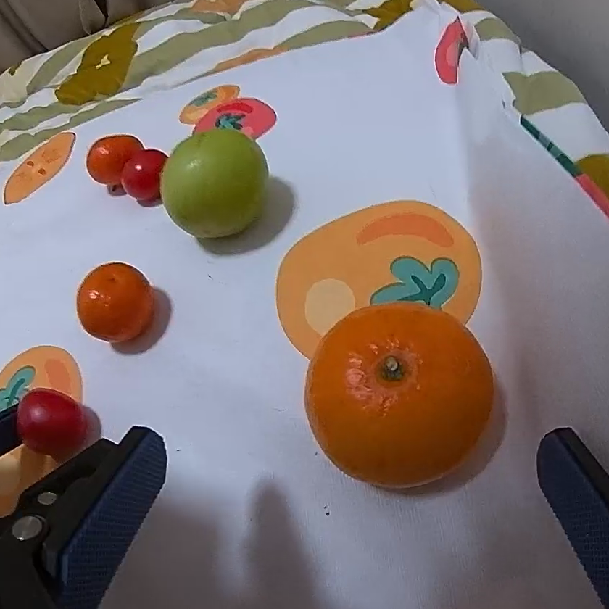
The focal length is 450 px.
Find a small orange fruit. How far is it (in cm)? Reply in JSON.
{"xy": [401, 387], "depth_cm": 11.6}
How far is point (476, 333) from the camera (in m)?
0.167
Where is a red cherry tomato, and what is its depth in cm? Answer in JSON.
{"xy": [143, 168], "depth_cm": 22.7}
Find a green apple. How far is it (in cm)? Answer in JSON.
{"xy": [215, 175], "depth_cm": 18.0}
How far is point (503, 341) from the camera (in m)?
0.162
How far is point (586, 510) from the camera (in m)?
0.081
